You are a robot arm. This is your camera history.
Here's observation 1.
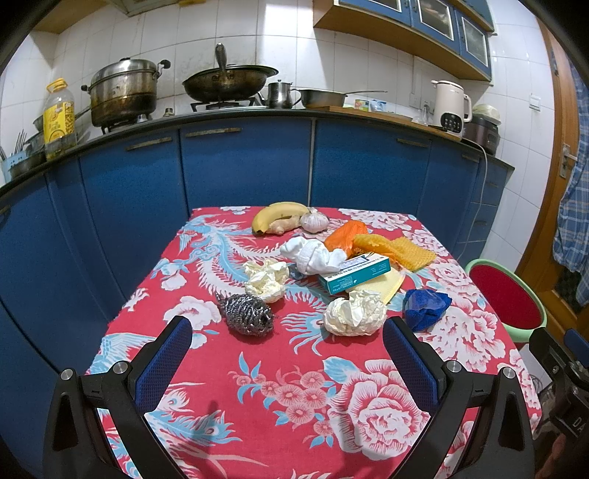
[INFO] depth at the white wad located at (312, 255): 28.7cm
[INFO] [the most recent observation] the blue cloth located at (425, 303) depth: 23.1cm
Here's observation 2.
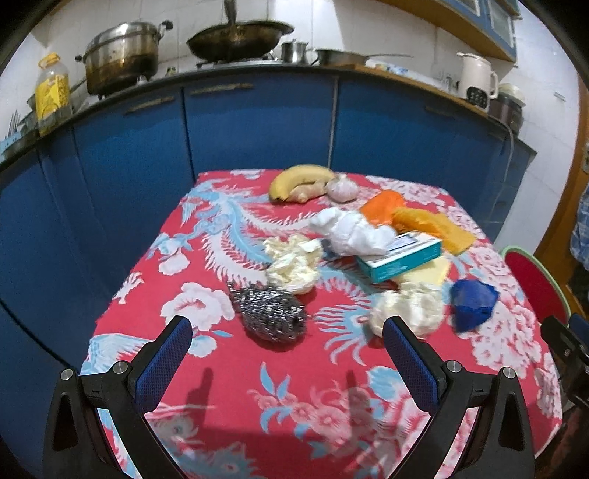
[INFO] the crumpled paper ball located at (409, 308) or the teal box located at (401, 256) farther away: The teal box
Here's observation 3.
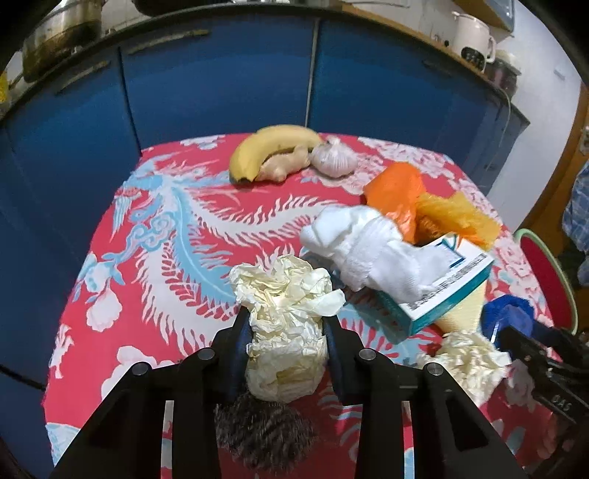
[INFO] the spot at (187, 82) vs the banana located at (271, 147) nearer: The banana located at (271, 147)
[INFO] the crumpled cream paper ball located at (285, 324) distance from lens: 9.4cm
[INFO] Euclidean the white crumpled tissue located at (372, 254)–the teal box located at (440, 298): 5.4cm
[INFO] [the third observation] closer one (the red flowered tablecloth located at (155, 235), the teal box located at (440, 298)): The teal box
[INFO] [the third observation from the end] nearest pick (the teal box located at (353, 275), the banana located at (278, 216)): The teal box
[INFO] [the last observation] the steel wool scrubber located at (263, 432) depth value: 6.7cm
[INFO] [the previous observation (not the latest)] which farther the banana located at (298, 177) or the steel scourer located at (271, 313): The banana
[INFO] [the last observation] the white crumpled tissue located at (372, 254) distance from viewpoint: 11.8cm
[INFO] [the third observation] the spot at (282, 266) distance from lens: 11.8cm
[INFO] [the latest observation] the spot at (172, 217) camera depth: 19.9cm
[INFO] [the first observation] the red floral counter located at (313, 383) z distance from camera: 18.9cm
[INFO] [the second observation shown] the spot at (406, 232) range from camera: 25.5cm
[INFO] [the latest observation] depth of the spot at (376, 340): 13.7cm
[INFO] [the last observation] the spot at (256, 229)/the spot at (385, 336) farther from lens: The spot at (256, 229)
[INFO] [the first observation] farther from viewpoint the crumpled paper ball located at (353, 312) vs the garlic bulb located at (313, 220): The garlic bulb
